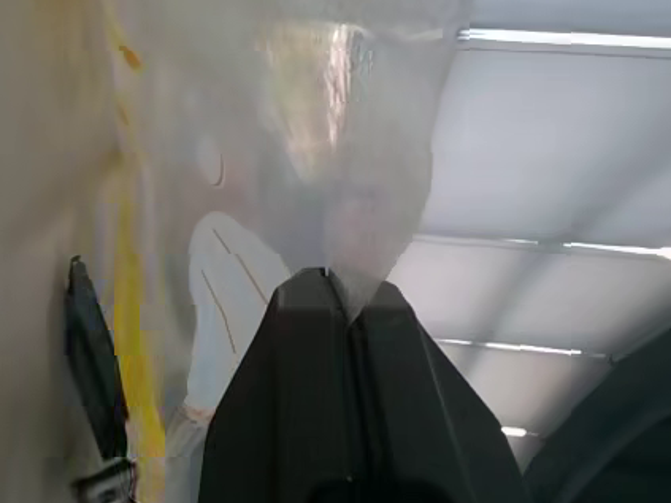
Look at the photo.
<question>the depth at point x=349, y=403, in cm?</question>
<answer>7.0 centimeters from the camera.</answer>
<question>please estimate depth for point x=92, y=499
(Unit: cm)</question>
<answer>It's roughly 21.0 centimeters from the lens.</answer>
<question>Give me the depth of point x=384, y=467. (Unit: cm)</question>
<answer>About 6.3 centimeters from the camera.</answer>
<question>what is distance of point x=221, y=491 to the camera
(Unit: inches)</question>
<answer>I'd estimate 2.4 inches.</answer>
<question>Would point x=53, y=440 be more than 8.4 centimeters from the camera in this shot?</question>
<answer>Yes.</answer>
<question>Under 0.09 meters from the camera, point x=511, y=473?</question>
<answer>Yes.</answer>
